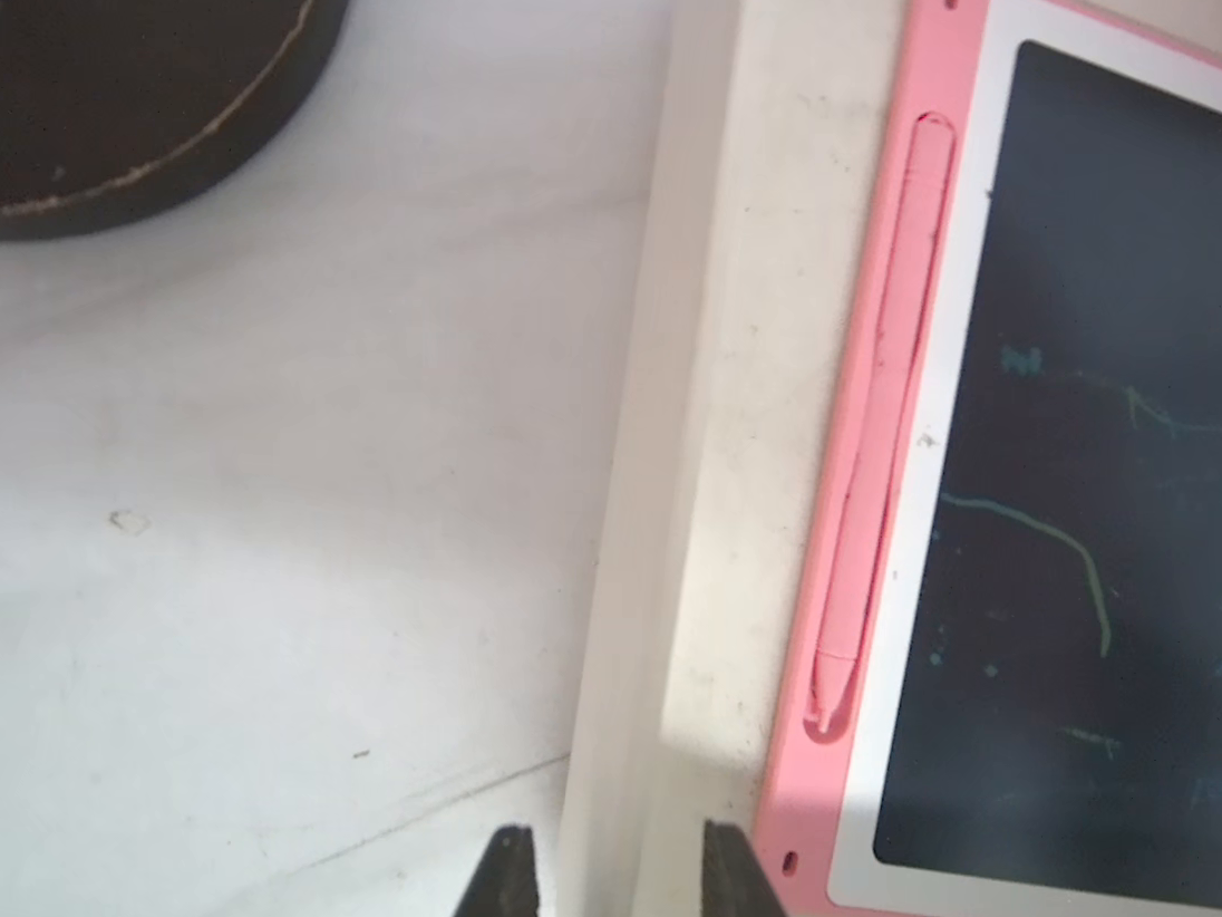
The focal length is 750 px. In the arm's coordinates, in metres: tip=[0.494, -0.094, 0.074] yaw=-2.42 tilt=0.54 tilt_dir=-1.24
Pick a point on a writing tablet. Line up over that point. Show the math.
Writing tablet: pixel (1215, 642)
Spot straight below the gripper: (536, 712)
Gap right in the image ~ 0.140 m
Gap up in the image ~ 0.012 m
Image right, in the arm's axes = (cos(yaw), sin(yaw)) = (cos(-2.42), sin(-2.42)) = (-0.751, -0.661)
Image up, in the arm's axes = (-sin(yaw), cos(yaw)) = (0.661, -0.751)
Move = gap right * image right + gap up * image up = 0.140 * (-0.751, -0.661) + 0.012 * (0.661, -0.751) = (-0.097, -0.102) m
Target = tip + move = (0.494, -0.094) + (-0.097, -0.102) = (0.397, -0.196) m
Distance to move = sqrt((-0.097)**2 + (-0.102)**2) = 0.141 m
Lined up already (within 0.02 m)? 0.141 >= 0.02, so no
